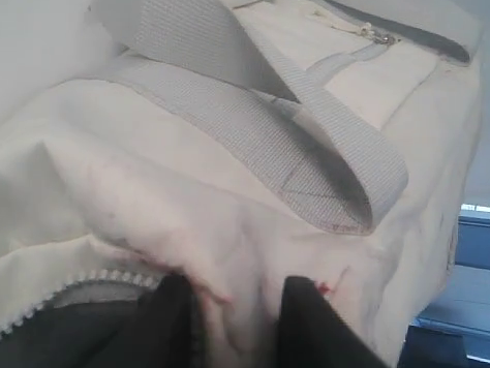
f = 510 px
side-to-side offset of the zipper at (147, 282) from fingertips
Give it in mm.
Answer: 21 to the left
